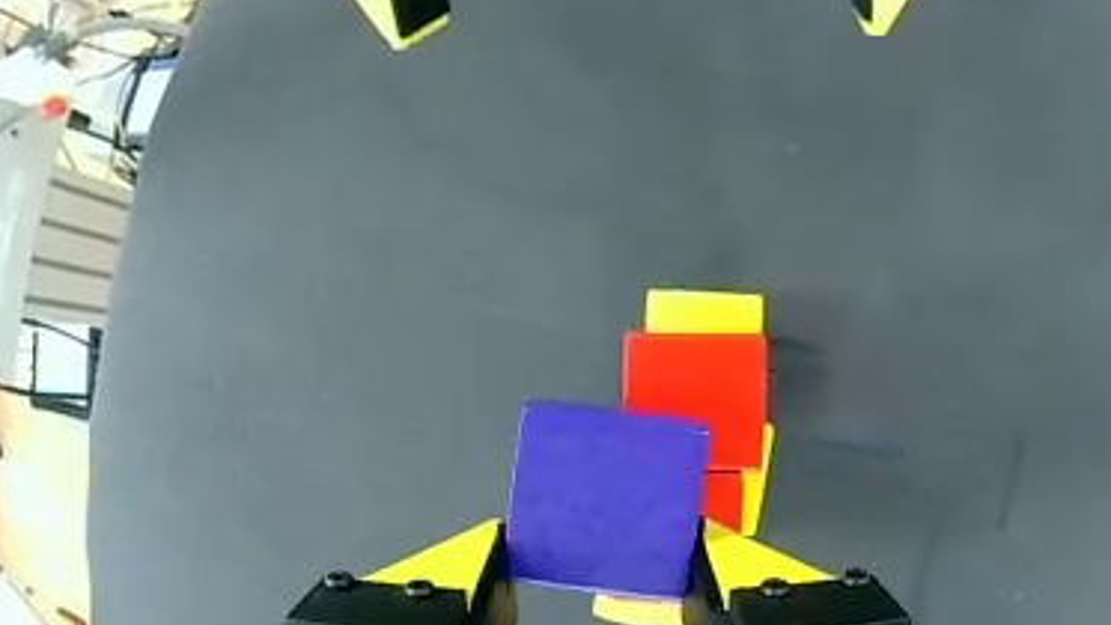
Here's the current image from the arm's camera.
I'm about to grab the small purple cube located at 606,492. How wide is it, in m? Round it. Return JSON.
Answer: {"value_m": 0.03}
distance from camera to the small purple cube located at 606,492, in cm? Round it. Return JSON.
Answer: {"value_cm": 9}
